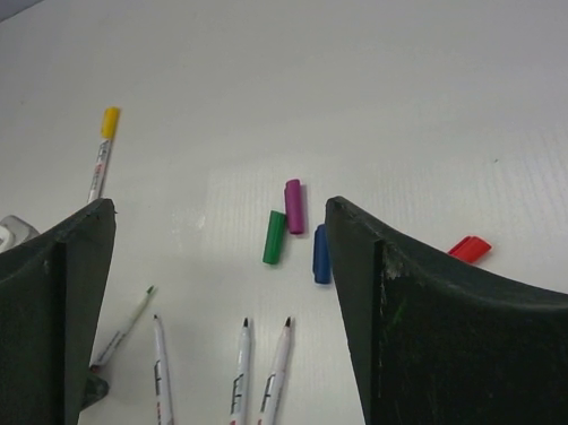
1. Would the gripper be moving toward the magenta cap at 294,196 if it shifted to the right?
Yes.
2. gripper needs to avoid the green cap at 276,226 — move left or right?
Left.
